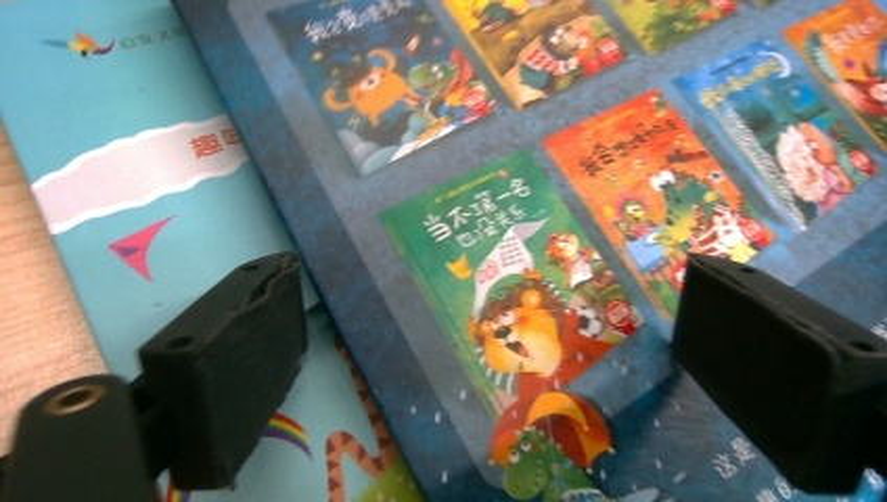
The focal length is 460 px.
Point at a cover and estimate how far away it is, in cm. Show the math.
Pixel: (749, 93)
Endpoints: (724, 57), (841, 200)
Apparent size = sqrt((841 - 724)^2 + (200 - 57)^2) = 185 px
True size: about 5.0 cm
Depth = focal length * true size / apparent size = 460 * 5.0 / 185 = 12.4 cm
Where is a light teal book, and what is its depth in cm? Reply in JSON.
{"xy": [157, 210], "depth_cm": 10.6}
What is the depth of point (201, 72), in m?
0.126
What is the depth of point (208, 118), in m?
0.120
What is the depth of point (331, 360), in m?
0.098
